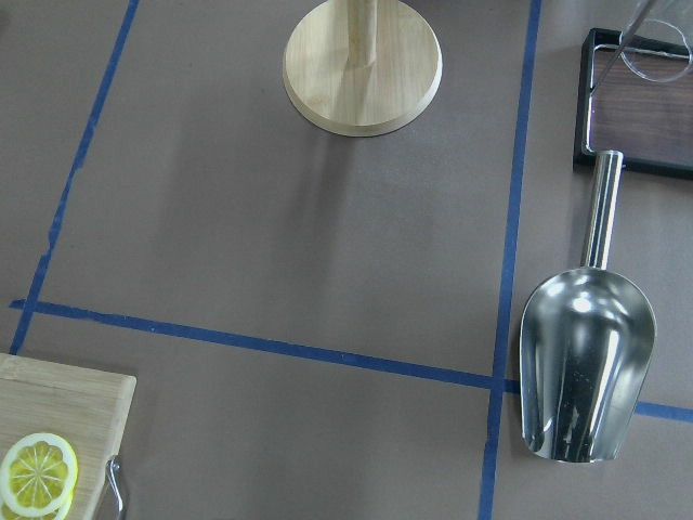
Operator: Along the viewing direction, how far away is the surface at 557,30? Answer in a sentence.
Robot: The surface at 557,30 sits about 0.486 m away.
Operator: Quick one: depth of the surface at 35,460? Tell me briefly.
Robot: Approximately 0.380 m.
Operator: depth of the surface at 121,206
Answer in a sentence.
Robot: The depth is 0.455 m.
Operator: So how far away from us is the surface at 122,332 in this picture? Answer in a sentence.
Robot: I'd estimate 0.425 m.
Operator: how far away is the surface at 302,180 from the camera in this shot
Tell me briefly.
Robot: Close to 0.455 m.
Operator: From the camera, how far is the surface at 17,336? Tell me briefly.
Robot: Somewhere near 0.427 m.
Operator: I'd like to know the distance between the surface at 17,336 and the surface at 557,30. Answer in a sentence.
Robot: It's about 0.568 m.
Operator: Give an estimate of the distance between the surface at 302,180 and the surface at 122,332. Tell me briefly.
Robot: Roughly 0.203 m in a straight line.
